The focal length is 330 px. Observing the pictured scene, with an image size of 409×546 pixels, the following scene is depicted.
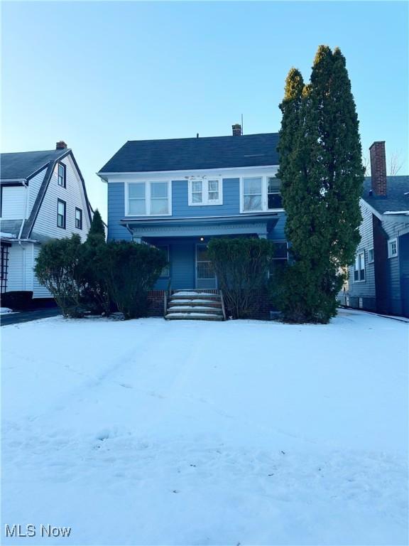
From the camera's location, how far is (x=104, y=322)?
9.79 m

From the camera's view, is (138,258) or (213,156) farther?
(213,156)

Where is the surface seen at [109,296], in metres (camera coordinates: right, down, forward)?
(-3.04, 0.76, 10.70)

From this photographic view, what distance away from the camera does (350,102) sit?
9.96 m

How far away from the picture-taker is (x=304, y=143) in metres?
9.82

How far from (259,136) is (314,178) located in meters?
8.05

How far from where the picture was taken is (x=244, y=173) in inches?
562

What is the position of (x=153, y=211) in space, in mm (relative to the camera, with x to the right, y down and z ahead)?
(-2255, -2691, 14633)

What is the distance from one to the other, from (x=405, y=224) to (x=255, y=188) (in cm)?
588

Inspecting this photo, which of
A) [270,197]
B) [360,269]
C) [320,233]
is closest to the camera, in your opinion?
[320,233]

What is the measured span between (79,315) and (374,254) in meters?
13.0

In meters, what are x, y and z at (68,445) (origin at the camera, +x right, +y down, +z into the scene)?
(-1.22, 1.55, 3.00)

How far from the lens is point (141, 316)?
10711 mm

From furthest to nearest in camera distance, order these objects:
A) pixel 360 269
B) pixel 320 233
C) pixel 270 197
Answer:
pixel 360 269, pixel 270 197, pixel 320 233

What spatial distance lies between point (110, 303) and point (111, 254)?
202cm

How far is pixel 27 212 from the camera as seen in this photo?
18.0m

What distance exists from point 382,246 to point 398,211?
219 centimetres

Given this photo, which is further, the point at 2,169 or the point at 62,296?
the point at 2,169

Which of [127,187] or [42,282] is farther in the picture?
[127,187]

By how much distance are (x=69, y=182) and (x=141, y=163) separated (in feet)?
31.7

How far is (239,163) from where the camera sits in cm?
1438

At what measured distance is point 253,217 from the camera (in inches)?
466

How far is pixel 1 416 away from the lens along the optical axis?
139 inches
